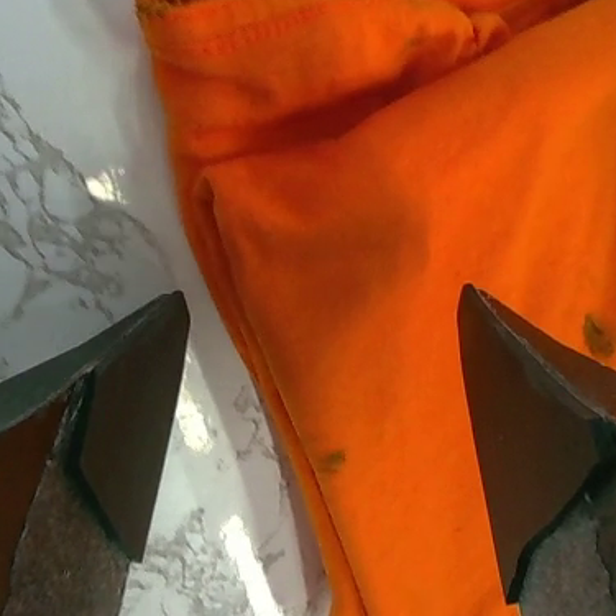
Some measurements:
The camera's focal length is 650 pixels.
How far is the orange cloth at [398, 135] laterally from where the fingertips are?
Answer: right by 1.8 cm
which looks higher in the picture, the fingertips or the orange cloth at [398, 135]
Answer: the orange cloth at [398, 135]
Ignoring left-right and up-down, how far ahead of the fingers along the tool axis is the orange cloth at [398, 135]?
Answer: 2.8 cm
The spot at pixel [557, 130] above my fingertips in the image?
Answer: yes
